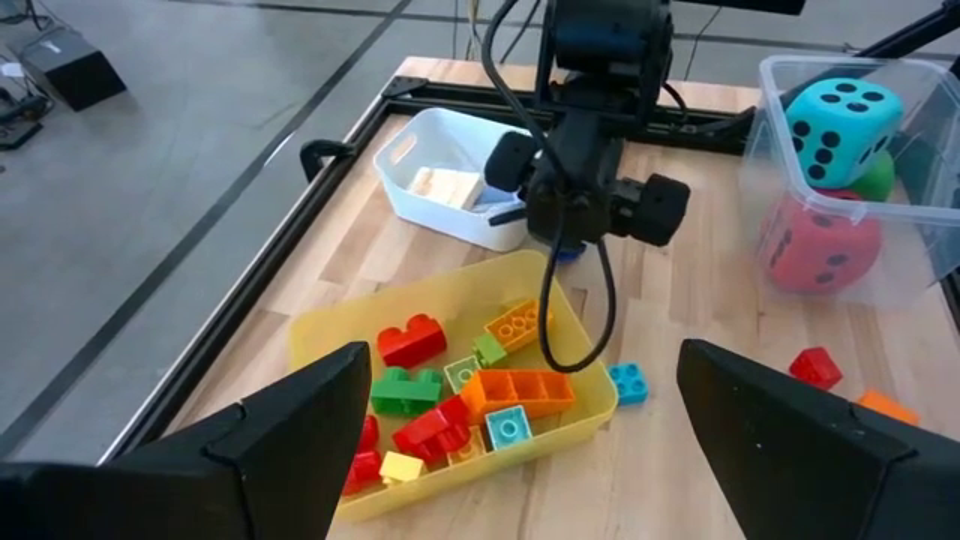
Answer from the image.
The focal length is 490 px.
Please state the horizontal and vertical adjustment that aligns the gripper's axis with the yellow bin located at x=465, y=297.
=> left: 0.031 m, down: 0.143 m
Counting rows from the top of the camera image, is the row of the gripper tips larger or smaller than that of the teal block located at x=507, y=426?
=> smaller
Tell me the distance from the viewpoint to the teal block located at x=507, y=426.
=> 0.402 m
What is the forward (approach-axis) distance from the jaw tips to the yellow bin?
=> 0.377 m
